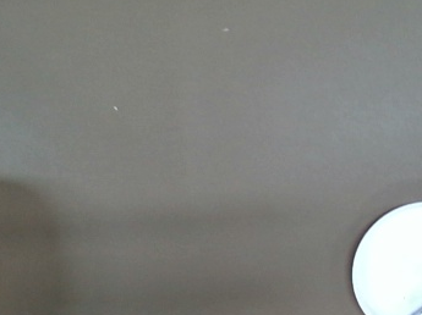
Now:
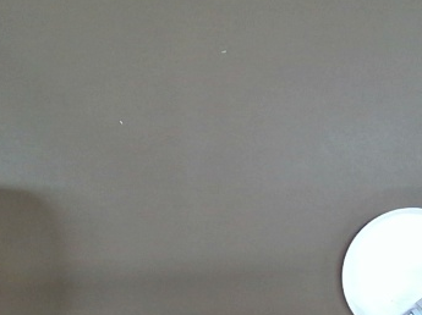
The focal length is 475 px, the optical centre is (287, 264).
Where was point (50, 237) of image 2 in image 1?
[45, 231]
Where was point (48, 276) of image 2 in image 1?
[44, 271]
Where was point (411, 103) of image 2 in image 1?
out of view
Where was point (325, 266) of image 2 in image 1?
[335, 262]
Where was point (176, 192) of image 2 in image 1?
[177, 183]
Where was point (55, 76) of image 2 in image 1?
[43, 57]
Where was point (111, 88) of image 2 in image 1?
[104, 71]
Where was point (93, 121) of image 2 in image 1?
[86, 107]
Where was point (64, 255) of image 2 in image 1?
[60, 250]
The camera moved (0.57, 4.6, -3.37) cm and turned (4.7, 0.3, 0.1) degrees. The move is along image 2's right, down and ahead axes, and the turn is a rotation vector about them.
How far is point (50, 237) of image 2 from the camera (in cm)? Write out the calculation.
Match in image 1: (45, 231)
Lens distortion: small
With the camera's turn undone = (45, 231) rotated by (-4.7, -0.3, -0.1) degrees = (42, 270)
Parallax in y = 270 - 237 = 33 px
Pixels from centre = 270 - 264 = 6 px
Depth = (focal length · move down - pixels from centre · move ahead) / parallax = (475 · 4.6 - 6 · (-3.37)) / 33 = (2185 - (-20.22)) / 33 = 2205.22 / 33 = 66.8 cm
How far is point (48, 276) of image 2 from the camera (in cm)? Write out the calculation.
Match in image 1: (44, 271)
Lens distortion: small
With the camera's turn undone = (44, 271) rotated by (-4.7, -0.3, -0.1) degrees = (40, 311)
Parallax in y = 311 - 276 = 35 px
Pixels from centre = 311 - 264 = 47 px
Depth = (focal length · move down - pixels from centre · move ahead) / parallax = (475 · 4.6 - 47 · (-3.37)) / 35 = (2185 - (-158.39)) / 35 = 2343.39 / 35 = 67.0 cm
